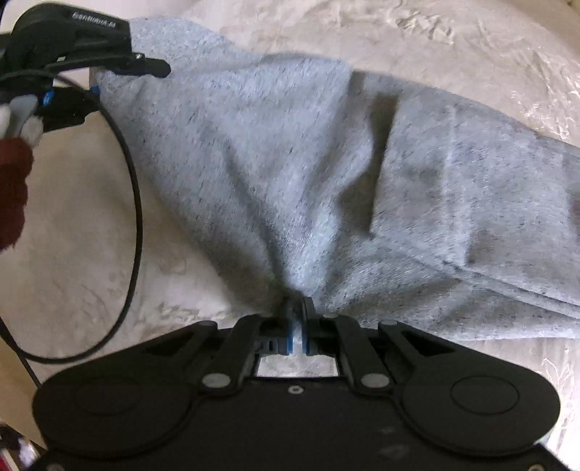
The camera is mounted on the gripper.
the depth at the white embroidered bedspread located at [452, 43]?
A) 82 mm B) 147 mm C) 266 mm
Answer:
C
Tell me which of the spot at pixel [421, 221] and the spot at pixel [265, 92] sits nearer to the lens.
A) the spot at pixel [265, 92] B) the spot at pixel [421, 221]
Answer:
B
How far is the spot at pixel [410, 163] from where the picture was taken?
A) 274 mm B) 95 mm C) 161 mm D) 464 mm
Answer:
C
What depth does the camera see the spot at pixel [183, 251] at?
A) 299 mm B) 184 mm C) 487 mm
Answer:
B
